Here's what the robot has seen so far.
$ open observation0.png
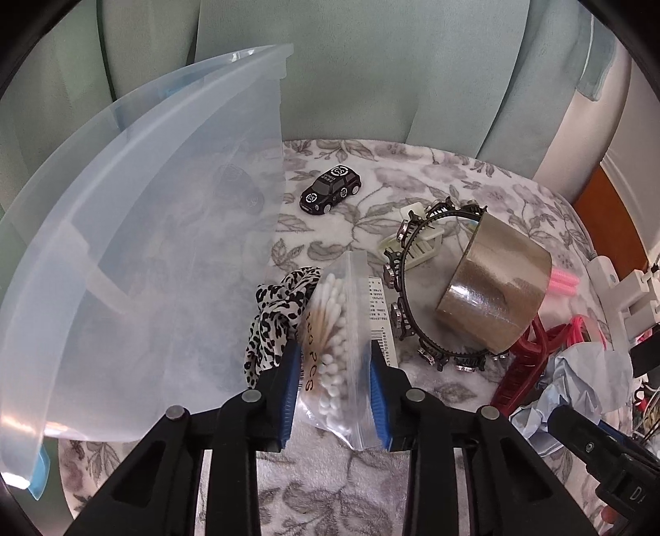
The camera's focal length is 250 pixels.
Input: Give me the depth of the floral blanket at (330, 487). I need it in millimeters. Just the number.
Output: 124
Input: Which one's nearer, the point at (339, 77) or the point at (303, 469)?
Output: point at (303, 469)
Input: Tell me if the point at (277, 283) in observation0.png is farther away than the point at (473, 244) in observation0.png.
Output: Yes.
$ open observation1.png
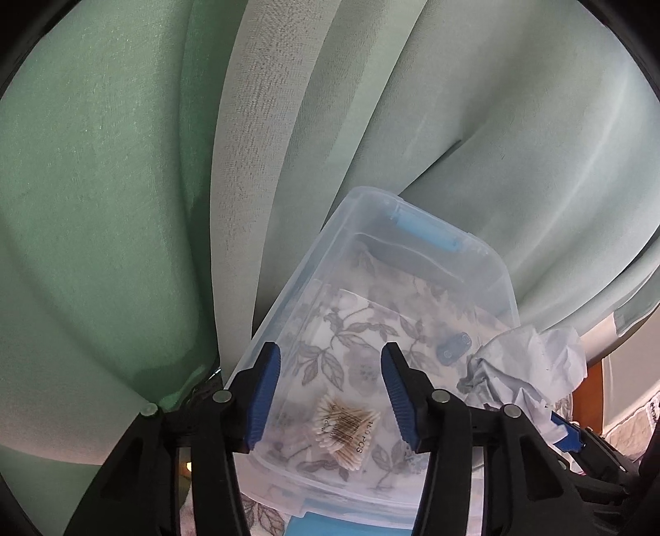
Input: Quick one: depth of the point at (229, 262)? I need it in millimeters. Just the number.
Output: 163
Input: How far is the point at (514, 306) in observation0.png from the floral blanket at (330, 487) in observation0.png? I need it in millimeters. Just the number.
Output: 157
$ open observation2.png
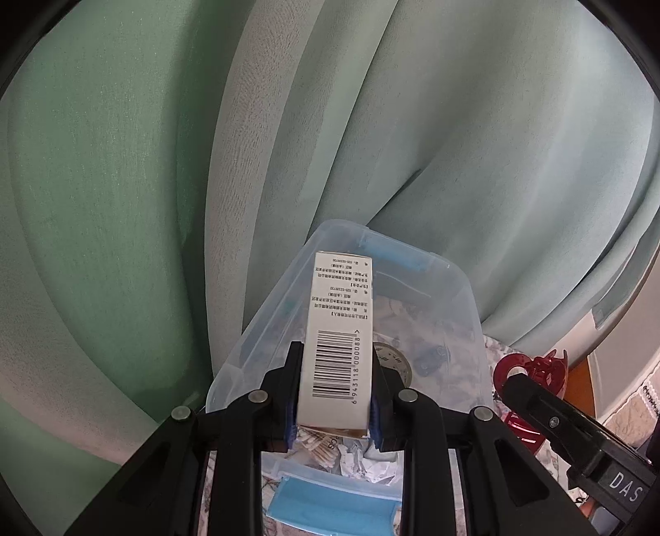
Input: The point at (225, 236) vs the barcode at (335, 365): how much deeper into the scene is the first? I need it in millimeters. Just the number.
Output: 94
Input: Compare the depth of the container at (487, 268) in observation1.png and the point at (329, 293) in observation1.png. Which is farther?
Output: point at (329, 293) in observation1.png
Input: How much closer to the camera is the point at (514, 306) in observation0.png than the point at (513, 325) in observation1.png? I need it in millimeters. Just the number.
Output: 79
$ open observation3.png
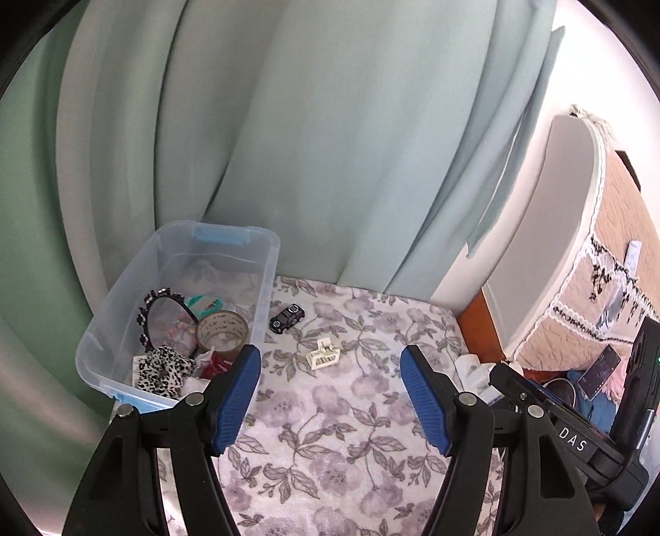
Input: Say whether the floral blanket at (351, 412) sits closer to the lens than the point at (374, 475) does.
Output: No.
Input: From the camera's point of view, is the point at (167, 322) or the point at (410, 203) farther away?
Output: point at (410, 203)
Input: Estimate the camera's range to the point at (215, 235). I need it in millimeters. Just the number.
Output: 543
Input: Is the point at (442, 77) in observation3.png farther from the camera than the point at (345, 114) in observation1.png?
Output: Yes.
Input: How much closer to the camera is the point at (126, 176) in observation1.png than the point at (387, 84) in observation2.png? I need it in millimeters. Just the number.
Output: 101
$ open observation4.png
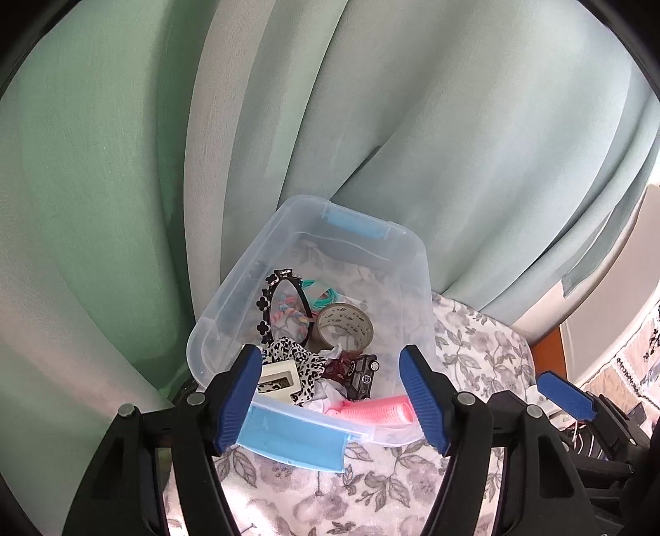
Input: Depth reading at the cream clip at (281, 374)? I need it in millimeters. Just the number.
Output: 224
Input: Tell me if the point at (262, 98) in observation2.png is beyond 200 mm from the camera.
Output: No.
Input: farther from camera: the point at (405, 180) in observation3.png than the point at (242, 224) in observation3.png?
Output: No.
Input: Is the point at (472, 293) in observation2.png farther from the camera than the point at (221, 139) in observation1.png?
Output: Yes.
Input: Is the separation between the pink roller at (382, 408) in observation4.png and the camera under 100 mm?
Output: No.
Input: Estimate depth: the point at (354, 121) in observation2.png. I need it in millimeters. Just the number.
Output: 250
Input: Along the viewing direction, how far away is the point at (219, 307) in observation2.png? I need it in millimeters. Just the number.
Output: 220
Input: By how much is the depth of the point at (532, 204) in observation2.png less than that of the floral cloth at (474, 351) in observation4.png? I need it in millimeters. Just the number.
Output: 169
